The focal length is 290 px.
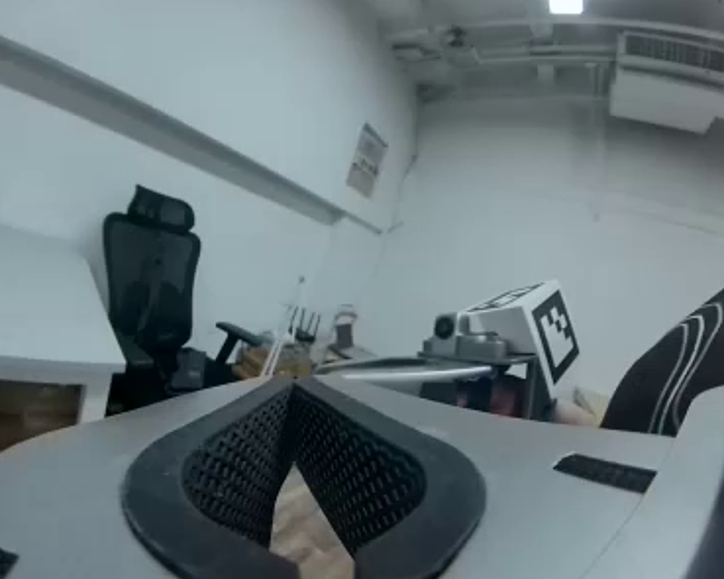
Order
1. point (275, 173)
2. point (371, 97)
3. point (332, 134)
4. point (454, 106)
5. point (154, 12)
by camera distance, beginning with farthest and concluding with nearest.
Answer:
1. point (454, 106)
2. point (371, 97)
3. point (332, 134)
4. point (275, 173)
5. point (154, 12)

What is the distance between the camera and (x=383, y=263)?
2939mm

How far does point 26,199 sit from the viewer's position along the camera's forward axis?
693 mm

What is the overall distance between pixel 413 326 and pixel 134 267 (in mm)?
2272

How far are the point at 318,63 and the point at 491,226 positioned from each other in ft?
6.19

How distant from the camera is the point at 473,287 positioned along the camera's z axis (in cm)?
252.9

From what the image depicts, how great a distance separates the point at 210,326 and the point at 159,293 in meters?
0.75

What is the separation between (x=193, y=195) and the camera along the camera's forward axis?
1366 millimetres

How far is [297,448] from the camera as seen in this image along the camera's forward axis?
108 mm

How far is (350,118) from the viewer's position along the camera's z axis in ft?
6.58

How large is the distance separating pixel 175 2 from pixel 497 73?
273.4cm

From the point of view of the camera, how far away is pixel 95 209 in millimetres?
966

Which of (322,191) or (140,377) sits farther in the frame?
(322,191)

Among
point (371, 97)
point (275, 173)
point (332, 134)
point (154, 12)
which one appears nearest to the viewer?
point (154, 12)

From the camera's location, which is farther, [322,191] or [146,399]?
[322,191]

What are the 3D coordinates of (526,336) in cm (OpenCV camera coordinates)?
(10.7, 3.2, 19.2)

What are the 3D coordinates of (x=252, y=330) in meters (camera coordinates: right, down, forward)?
(-0.797, 0.326, 2.102)

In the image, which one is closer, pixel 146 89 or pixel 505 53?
pixel 146 89

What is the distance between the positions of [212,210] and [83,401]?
1303mm

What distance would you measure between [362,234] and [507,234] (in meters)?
1.25

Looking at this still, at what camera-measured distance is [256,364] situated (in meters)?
2.02

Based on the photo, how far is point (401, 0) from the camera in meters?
1.63

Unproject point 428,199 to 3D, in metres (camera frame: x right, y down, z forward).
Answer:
(0.660, -0.842, 2.788)
